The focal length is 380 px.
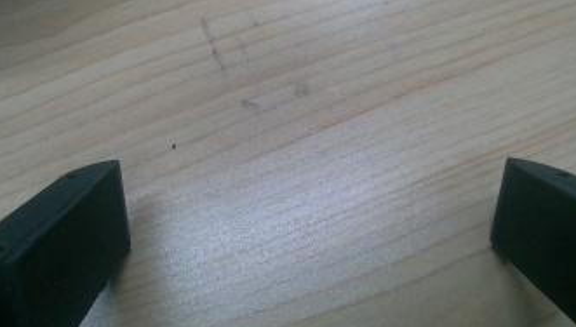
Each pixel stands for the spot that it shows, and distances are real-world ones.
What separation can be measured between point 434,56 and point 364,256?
0.239 feet

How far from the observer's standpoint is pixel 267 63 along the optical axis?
0.413ft

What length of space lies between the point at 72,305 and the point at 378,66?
0.108 metres

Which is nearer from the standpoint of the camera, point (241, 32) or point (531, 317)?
point (531, 317)

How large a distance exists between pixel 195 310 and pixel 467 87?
107 mm

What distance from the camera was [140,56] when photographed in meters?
0.126

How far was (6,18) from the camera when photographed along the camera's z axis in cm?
13.1

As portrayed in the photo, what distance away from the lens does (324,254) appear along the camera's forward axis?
103 millimetres

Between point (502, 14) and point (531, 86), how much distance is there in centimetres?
3.1

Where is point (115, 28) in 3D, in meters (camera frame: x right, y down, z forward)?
(-0.061, -0.048, 0.130)

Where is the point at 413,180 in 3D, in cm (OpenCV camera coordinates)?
(3.6, 0.5, 11.2)

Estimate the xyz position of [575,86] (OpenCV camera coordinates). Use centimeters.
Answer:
(9.4, -2.5, 12.6)

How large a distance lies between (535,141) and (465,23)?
0.048 m

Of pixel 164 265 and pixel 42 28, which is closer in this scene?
pixel 164 265

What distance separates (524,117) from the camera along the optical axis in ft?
0.397

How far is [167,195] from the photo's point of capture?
0.108 metres

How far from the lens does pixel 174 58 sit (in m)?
0.126

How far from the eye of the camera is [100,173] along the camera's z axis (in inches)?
3.06

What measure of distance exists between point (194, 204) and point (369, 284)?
52 mm

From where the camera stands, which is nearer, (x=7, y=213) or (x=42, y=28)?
(x=7, y=213)

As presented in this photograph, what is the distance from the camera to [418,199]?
4.31 inches
